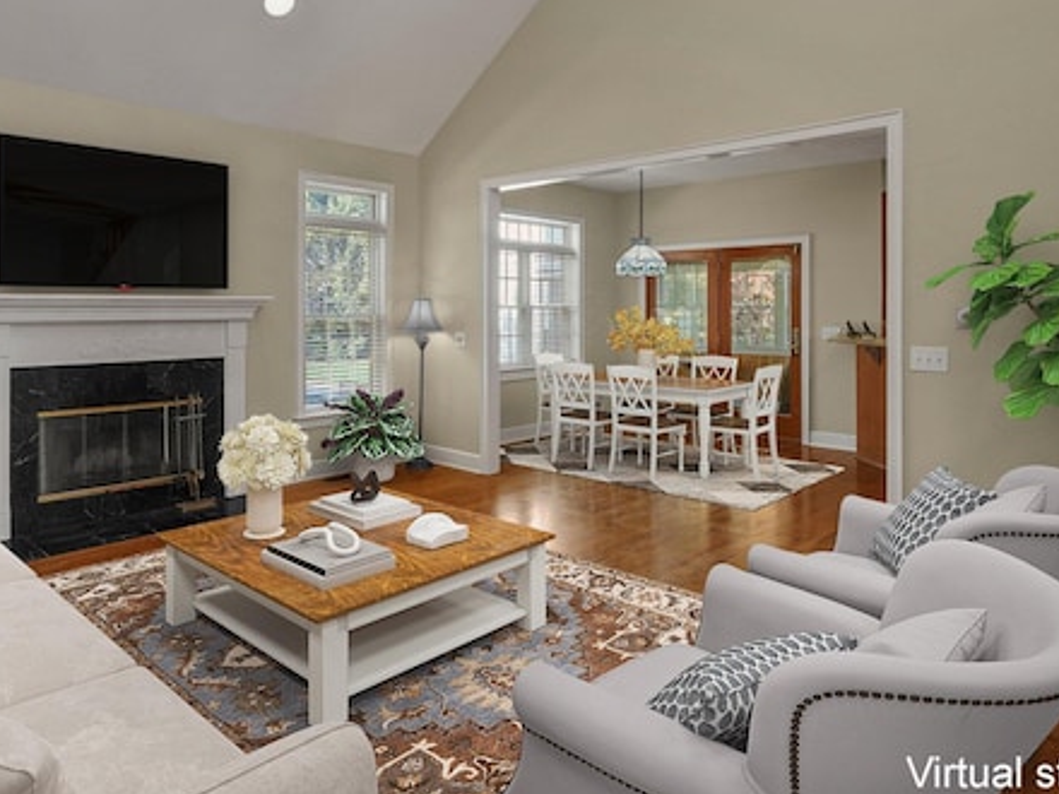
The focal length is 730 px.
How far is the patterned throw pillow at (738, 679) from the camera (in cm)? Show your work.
Edge pixels: (648, 705), (855, 641)
Actual size ≈ 41.5 cm
Size in pixels = √((855 − 648)² + (705 − 641)²) = 217 px
Depth = focal length × actual size / size in pixels = 730 × 41.5 / 217 = 139.6 cm
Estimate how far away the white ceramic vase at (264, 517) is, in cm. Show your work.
Edge pixels: (264, 488), (264, 540)
Actual size ≈ 21.7 cm
Size in pixels = 540 − 488 = 52 px
Depth = focal length × actual size / size in pixels = 730 × 21.7 / 52 = 304.6 cm
